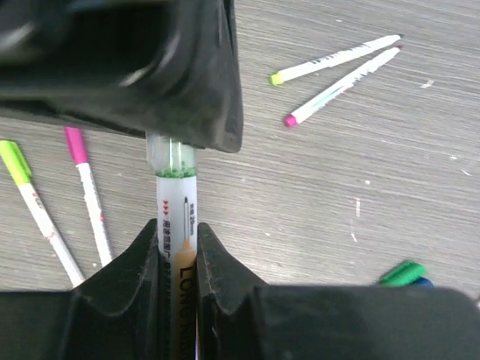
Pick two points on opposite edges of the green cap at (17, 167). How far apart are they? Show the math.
Real size ≈ 4.0 cm
Edges: (3, 140), (26, 183)
Apparent size = √((26 - 3)² + (183 - 140)²) = 49 px
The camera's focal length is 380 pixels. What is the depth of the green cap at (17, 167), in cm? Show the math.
Distance from the camera = focal length · real size / apparent size = 380 · 4.0 / 49 = 31.0 cm
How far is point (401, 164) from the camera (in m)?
0.34
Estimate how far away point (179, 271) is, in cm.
11.1
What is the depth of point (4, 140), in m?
0.31
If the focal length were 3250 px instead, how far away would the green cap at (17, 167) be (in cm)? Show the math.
Distance from the camera = focal length · real size / apparent size = 3250 · 4.0 / 49 = 265.3 cm
